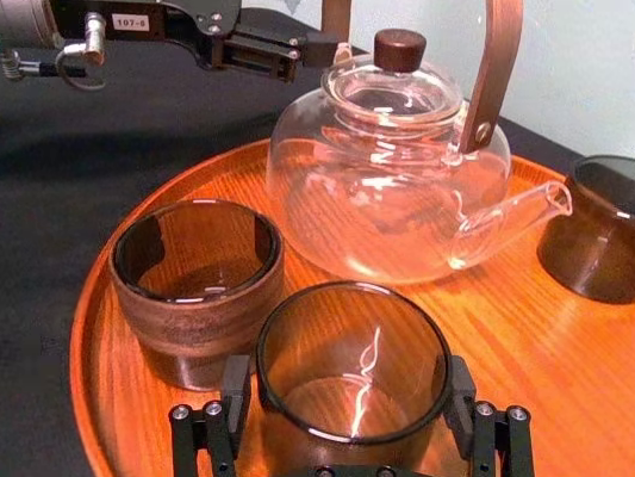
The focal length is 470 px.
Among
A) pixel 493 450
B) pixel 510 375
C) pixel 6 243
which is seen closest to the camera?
pixel 493 450

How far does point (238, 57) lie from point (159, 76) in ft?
0.964

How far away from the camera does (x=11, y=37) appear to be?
249mm

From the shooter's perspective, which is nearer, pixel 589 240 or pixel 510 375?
pixel 510 375

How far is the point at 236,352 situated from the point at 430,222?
0.111m

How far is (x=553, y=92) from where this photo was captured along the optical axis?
0.425 m

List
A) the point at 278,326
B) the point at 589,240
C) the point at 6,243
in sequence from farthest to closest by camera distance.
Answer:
the point at 6,243, the point at 589,240, the point at 278,326

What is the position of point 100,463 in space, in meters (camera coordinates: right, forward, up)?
(-0.077, 0.170, -0.080)

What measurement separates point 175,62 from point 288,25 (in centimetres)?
22.4

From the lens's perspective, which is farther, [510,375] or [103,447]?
[510,375]

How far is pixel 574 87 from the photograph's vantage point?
1.335ft

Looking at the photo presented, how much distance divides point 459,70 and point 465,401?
43.3 centimetres

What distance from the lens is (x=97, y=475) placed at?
0.167m

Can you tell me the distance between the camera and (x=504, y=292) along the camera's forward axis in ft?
0.873

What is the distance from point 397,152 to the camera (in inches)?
8.99

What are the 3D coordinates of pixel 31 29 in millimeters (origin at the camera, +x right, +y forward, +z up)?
(-151, 247, 110)

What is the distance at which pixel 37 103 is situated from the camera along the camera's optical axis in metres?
0.449

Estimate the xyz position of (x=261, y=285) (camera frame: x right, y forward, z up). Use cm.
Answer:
(-2.1, 18.1, -1.8)

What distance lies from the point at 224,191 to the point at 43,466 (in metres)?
0.197

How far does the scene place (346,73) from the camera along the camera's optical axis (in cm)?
25.2

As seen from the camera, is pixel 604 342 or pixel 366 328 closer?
pixel 366 328

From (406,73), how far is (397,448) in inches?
7.04

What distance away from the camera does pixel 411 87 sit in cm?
23.8
